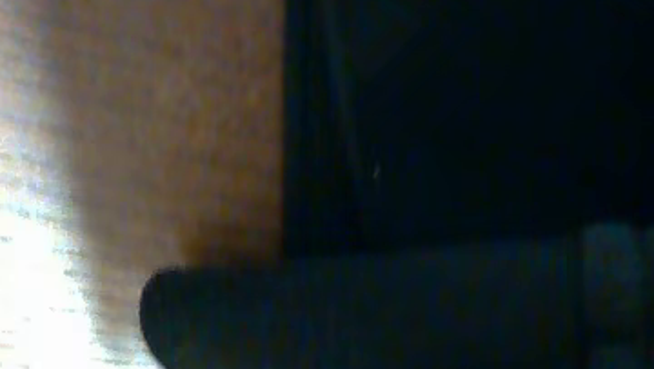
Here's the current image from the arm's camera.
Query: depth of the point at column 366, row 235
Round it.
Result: About 4 in from the camera.
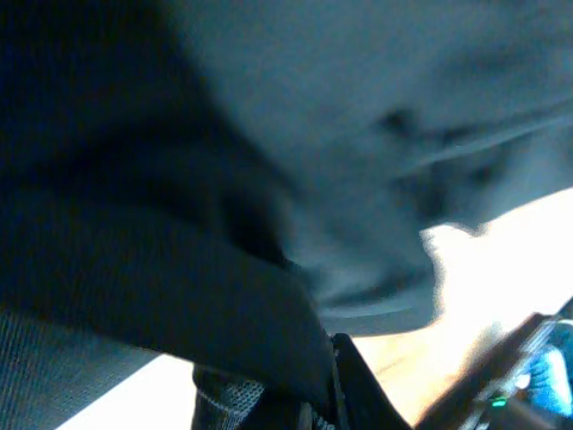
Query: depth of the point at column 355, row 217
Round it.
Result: About 7 in from the camera.
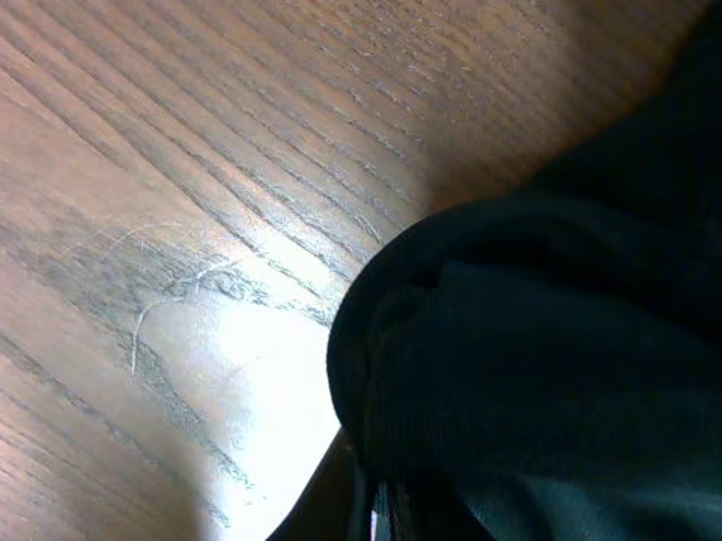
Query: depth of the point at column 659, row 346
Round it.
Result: About 5 in from the camera.
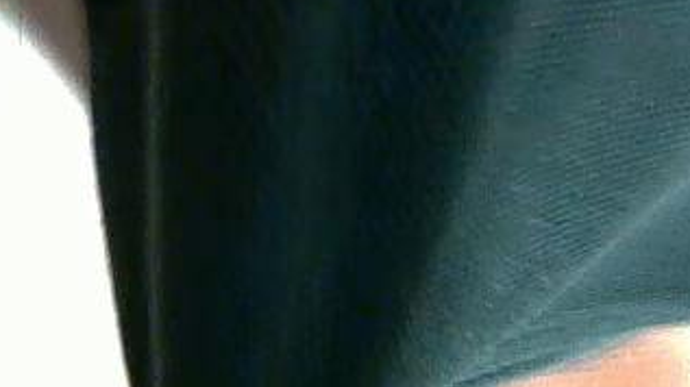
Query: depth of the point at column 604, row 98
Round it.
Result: About 5 in from the camera.
